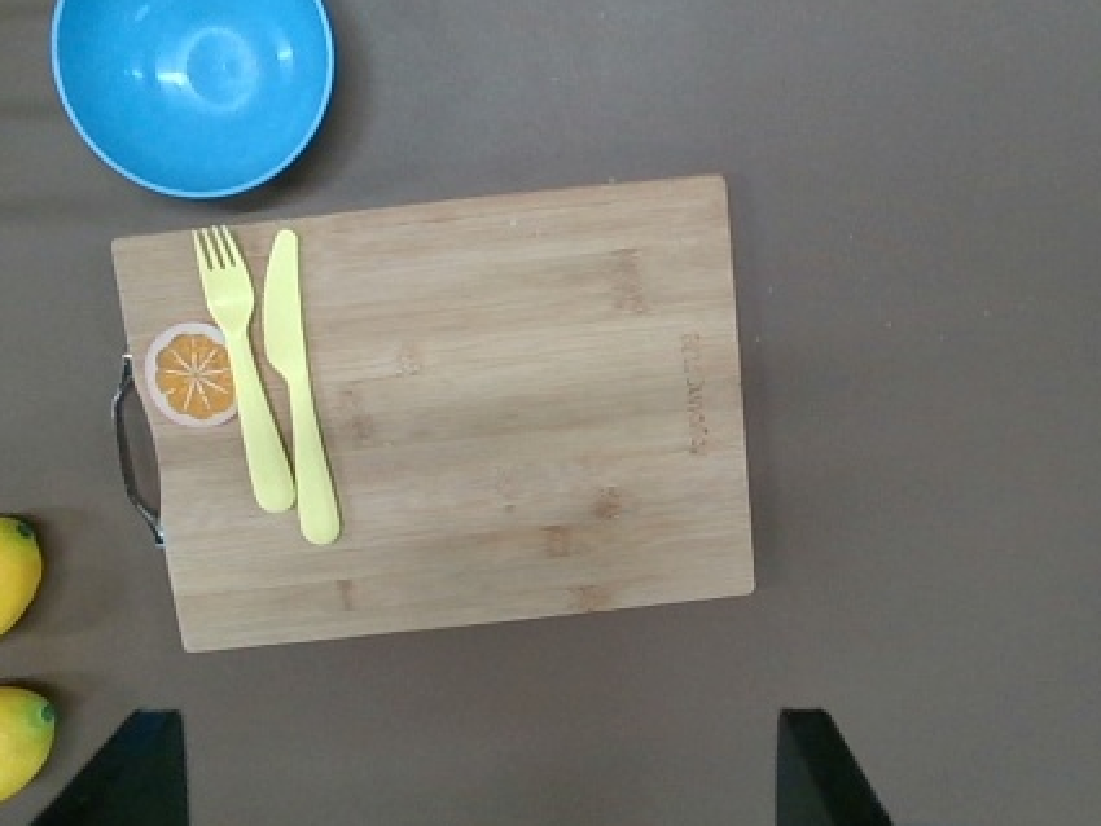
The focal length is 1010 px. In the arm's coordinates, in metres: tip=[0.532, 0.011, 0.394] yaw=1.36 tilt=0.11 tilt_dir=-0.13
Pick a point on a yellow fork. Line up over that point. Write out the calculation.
Yellow fork: at (249, 366)
Where the gripper would land: (521, 327)
Offset right in the picture ≈ -0.146 m
Offset up in the picture ≈ -0.017 m
Picture right, in the arm's axes = (cos(yaw), sin(yaw)) = (cos(1.36), sin(1.36)) = (0.209, 0.978)
Picture up, in the arm's axes = (-sin(yaw), cos(yaw)) = (-0.978, 0.209)
Move = offset right × picture right + offset up × picture up = -0.146 × (0.209, 0.978) + (-0.017) × (-0.978, 0.209) = (-0.014, -0.146) m
New position = tip + move = (0.532, 0.011) + (-0.014, -0.146) = (0.518, -0.135) m
Length of the move = √((-0.014)² + (-0.146)²) = 0.147 m
Lined up before moving (within 0.02 m)? 0.147 ≥ 0.02, so no
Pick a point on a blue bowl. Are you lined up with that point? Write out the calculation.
Blue bowl: at (192, 50)
Where the gripper would land: (521, 327)
Offset right in the picture ≈ -0.167 m
Offset up in the picture ≈ 0.147 m
Picture right, in the arm's axes = (cos(yaw), sin(yaw)) = (cos(1.36), sin(1.36)) = (0.209, 0.978)
Picture up, in the arm's axes = (-sin(yaw), cos(yaw)) = (-0.978, 0.209)
Move = offset right × picture right + offset up × picture up = -0.167 × (0.209, 0.978) + 0.147 × (-0.978, 0.209) = (-0.179, -0.133) m
New position = tip + move = (0.532, 0.011) + (-0.179, -0.133) = (0.353, -0.122) m
Length of the move = √((-0.179)² + (-0.133)²) = 0.223 m
Lined up (within 0.02 m)? 0.223 ≥ 0.02, so no
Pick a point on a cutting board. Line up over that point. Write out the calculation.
Cutting board: at (462, 418)
Where the gripper would land: (521, 327)
Offset right in the picture ≈ -0.033 m
Offset up in the picture ≈ -0.050 m
Picture right, in the arm's axes = (cos(yaw), sin(yaw)) = (cos(1.36), sin(1.36)) = (0.209, 0.978)
Picture up, in the arm's axes = (-sin(yaw), cos(yaw)) = (-0.978, 0.209)
Move = offset right × picture right + offset up × picture up = -0.033 × (0.209, 0.978) + (-0.050) × (-0.978, 0.209) = (0.042, -0.043) m
New position = tip + move = (0.532, 0.011) + (0.042, -0.043) = (0.574, -0.032) m
Length of the move = √(0.042² + (-0.043)²) = 0.060 m
Lined up before moving (within 0.02 m)? 0.060 ≥ 0.02, so no
